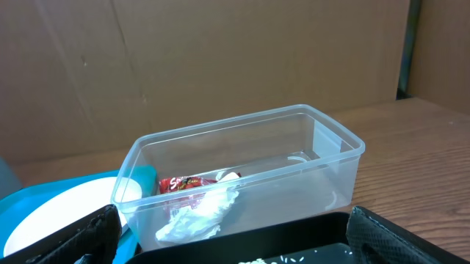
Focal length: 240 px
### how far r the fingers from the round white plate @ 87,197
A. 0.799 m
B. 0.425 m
B

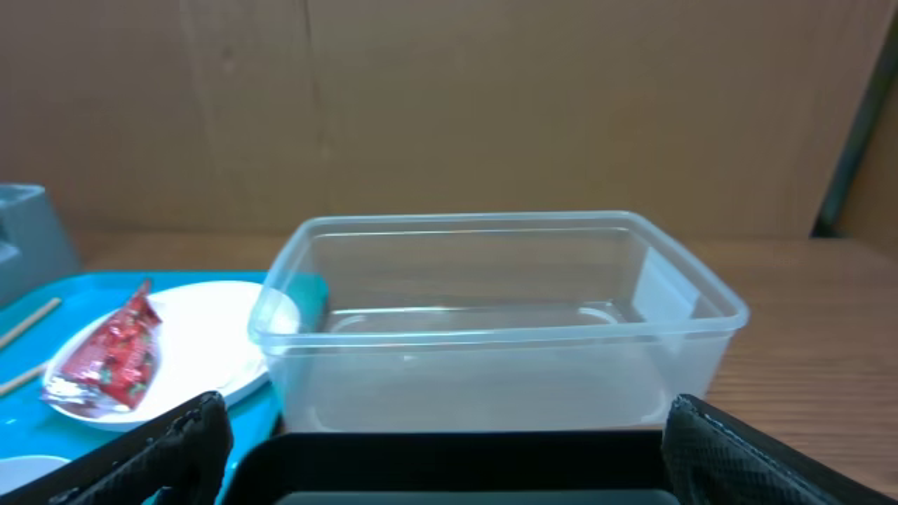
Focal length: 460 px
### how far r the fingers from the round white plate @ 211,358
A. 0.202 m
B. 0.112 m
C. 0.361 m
C

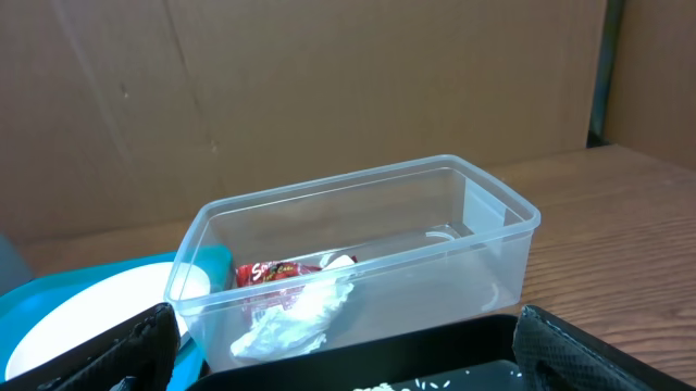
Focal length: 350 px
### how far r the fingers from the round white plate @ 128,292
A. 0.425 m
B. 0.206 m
A

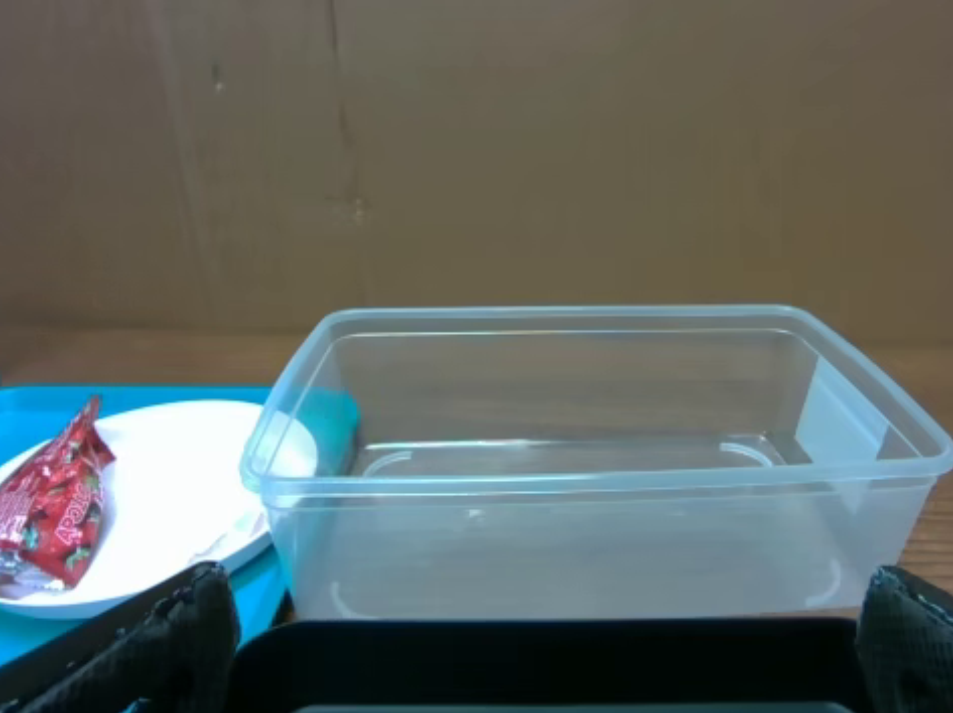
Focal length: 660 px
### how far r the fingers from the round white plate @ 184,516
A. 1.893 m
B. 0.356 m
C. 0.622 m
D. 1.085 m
B

